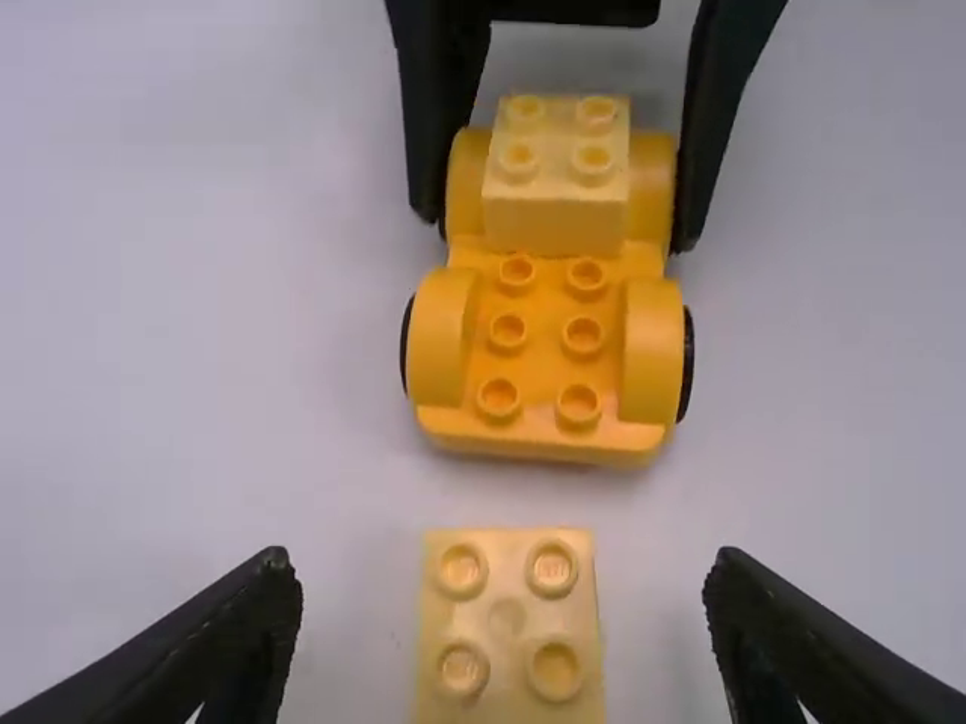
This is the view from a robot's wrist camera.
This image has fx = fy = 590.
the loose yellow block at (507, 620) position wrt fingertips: Right: 0.2 cm, down: 1.2 cm and forward: 0.3 cm
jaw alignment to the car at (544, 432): Right: 0.9 cm and up: 0.8 cm
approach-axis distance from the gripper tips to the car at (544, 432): 3.2 cm
